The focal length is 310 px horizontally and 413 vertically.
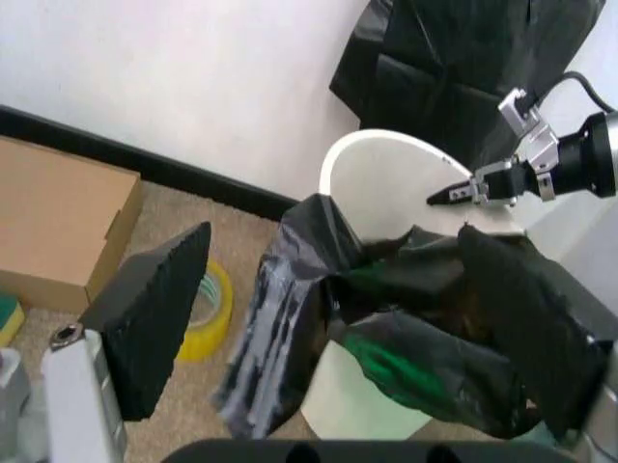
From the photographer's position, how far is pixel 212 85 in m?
0.48

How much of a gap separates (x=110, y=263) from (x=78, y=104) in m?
0.22

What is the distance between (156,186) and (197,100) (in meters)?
0.15

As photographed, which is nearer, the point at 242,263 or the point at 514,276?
the point at 514,276

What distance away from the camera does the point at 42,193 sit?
1.412 feet

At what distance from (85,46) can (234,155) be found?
243 millimetres

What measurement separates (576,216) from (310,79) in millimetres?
507

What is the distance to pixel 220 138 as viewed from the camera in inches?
20.39

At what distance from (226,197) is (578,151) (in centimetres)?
48.7

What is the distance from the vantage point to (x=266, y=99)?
0.48 meters

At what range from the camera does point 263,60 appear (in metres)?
0.46

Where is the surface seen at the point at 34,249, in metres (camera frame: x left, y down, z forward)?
(0.347, 0.016, 0.392)

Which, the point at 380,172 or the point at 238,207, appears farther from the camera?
the point at 238,207

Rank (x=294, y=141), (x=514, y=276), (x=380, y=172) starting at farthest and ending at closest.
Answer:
(x=294, y=141) → (x=380, y=172) → (x=514, y=276)

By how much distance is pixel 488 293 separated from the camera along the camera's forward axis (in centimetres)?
10.2

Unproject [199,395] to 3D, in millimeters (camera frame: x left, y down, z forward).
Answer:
(142, 160, 407)

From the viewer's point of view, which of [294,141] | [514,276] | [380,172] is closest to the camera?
[514,276]

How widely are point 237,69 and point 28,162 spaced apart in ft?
1.03

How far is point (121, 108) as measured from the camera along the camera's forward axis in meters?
0.50

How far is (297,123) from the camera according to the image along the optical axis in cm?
50.1

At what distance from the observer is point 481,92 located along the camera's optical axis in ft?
1.42

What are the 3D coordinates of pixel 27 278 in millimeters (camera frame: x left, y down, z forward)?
(343, 41, 377)

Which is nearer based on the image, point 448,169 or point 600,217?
point 448,169
